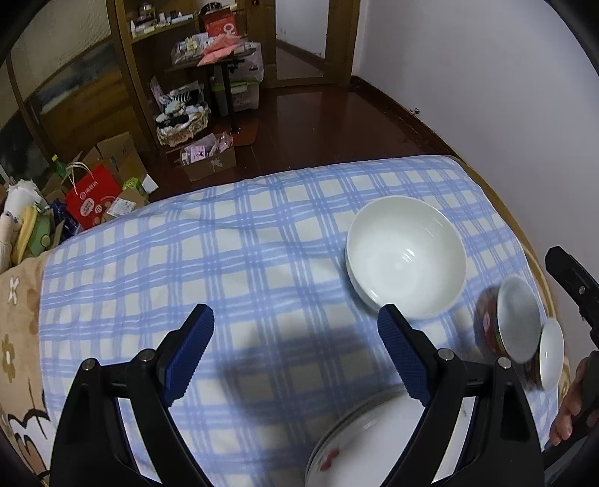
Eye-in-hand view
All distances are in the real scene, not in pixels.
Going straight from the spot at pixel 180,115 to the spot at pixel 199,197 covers 86.2 centimetres.
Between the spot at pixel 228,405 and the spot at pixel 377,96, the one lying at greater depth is the spot at pixel 377,96.
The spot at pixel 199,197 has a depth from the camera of 32.1 centimetres.
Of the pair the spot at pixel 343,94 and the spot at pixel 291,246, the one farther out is the spot at pixel 343,94.
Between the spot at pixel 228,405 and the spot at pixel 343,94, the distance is 196.0 centimetres.
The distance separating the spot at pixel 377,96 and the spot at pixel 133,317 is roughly 190.2 centimetres.
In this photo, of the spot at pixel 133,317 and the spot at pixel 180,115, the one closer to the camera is the spot at pixel 133,317.
